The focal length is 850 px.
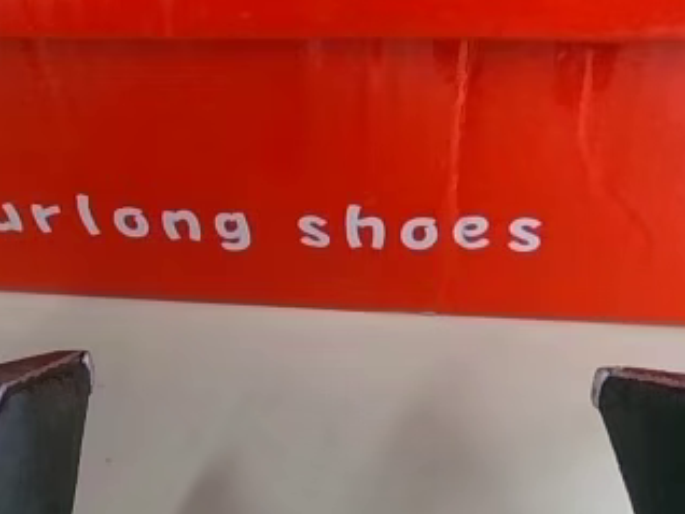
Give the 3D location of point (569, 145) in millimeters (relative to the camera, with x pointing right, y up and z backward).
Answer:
(32, 16, -125)

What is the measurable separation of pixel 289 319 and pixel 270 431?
0.99 inches

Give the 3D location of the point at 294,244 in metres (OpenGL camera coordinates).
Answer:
(-0.008, 0.002, -0.141)

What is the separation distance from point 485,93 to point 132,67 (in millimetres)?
48

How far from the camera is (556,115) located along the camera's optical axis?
0.398ft

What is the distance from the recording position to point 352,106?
12.1 cm

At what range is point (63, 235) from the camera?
0.144m

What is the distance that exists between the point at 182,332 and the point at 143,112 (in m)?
0.043

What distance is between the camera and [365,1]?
0.349 feet

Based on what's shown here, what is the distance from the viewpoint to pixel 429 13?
0.353ft

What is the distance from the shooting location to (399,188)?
131 mm

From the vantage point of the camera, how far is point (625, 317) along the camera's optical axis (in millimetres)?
148

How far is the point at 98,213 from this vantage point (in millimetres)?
139

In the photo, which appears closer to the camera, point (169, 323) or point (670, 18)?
point (670, 18)

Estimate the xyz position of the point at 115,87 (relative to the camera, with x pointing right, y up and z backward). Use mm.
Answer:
(-32, 24, -121)

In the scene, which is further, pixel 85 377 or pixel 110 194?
pixel 110 194

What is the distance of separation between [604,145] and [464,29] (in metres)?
0.030

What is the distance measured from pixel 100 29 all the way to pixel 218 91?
18mm

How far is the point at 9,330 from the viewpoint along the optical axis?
0.150 metres

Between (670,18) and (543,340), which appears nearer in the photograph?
(670,18)

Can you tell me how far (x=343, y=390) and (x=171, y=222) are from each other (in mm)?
40
